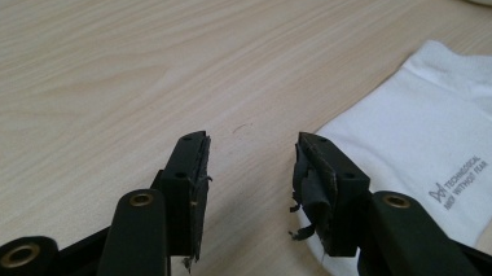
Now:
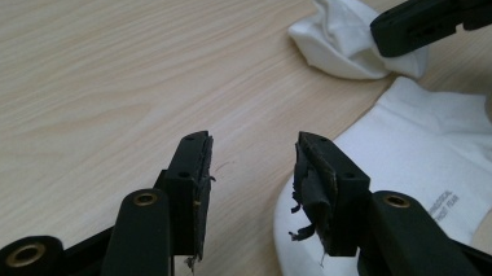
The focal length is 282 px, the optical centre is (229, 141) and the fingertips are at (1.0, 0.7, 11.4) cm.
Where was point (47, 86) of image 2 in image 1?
[62, 47]
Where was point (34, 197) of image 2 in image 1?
[52, 154]
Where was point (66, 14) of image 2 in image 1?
out of view
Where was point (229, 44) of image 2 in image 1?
[248, 7]
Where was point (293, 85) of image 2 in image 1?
[314, 48]
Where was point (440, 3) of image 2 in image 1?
out of view
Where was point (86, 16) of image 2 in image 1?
out of view
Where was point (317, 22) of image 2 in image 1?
out of view
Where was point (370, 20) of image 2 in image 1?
out of view
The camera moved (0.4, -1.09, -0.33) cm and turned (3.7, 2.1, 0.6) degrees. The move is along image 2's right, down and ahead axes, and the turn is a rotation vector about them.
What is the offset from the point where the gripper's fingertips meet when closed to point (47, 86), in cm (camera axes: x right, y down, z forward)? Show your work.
Match in image 1: (62, 47)
Lens distortion: small
Corrected for the turn = (62, 47) rotated by (-3.7, -2.1, -0.6) degrees = (50, 67)
Parallax in y = 67 - 86 = -19 px
Pixels from centre = 67 - 141 = -74 px
Depth = (focal length * move down - pixels from centre * move ahead) / parallax = (282 * (-1.09) - (-74) * (-0.33)) / (-19) = (-307.38 - 24.42) / (-19) = -331.8 / (-19) = 17.5 cm
Right of the camera ≈ -11.5 cm
Down from the camera ≈ -3.4 cm
Offset = (right, down, depth) - fingertips = (-11.5, -3.4, 17.5) - (1.0, 0.7, 11.4) = (-12.5, -4.1, 6.1) cm
Between the fingers? no
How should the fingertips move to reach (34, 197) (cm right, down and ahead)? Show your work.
Match in image 1: (52, 154)
Lens distortion: small
Corrected for the turn = (52, 154) rotated by (-3.7, -2.1, -0.6) degrees = (36, 175)
Parallax in y = 175 - 197 = -22 px
Pixels from centre = 175 - 141 = 34 px
Depth = (focal length * move down - pixels from centre * move ahead) / parallax = (282 * (-1.09) - 34 * (-0.33)) / (-22) = (-307.38 - (-11.22)) / (-22) = -296.16 / (-22) = 13.5 cm
Right of the camera = (x - centre x) * depth / focal length = (34 - 229) * 13.5 / 282 = -9.3 cm
Down from the camera = (y - centre y) * depth / focal length = (197 - 141) * 13.5 / 282 = 2.7 cm
Offset = (right, down, depth) - fingertips = (-9.3, 2.7, 13.5) - (1.0, 0.7, 11.4) = (-10.3, 2.0, 2.1) cm
Between the fingers? no
